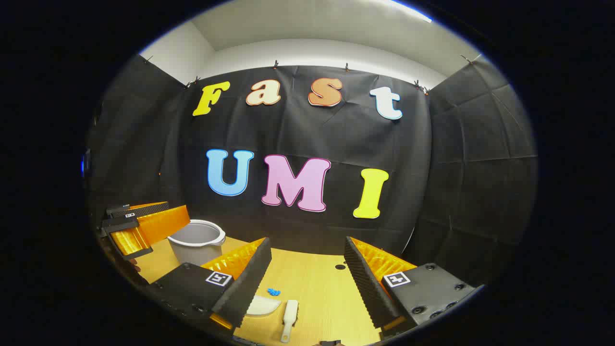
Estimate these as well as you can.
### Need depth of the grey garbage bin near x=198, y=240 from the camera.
About 32.1 cm.

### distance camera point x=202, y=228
Depth: 33.8 cm.

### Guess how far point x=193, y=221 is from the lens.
That's 32.1 cm.

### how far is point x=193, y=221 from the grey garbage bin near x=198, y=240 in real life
The distance is about 7.2 cm.

